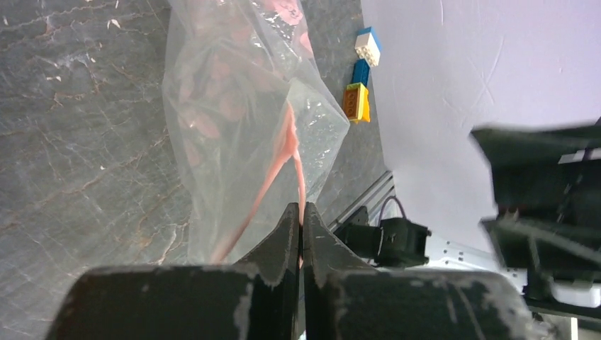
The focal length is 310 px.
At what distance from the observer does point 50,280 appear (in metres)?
0.226

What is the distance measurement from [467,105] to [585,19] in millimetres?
234

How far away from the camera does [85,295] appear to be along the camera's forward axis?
0.106ft

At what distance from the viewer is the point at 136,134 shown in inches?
11.05

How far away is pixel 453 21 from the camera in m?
0.655

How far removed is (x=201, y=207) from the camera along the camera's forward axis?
338mm

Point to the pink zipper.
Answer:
[287, 151]

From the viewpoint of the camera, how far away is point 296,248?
93 mm

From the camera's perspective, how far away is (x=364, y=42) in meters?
0.660

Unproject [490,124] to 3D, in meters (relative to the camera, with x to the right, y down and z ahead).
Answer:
(0.411, -0.104, 0.678)

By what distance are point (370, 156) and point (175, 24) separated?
51.5 cm

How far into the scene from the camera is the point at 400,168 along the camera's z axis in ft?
2.682

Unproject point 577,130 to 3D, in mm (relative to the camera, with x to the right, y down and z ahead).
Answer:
(205, -30, 228)

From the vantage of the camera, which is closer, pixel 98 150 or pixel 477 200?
pixel 98 150

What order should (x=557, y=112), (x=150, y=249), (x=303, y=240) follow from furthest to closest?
(x=557, y=112) > (x=150, y=249) > (x=303, y=240)

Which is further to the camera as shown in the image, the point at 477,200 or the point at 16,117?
the point at 477,200

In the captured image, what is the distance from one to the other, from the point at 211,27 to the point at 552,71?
64.3 centimetres

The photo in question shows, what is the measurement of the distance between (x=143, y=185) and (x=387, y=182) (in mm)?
638
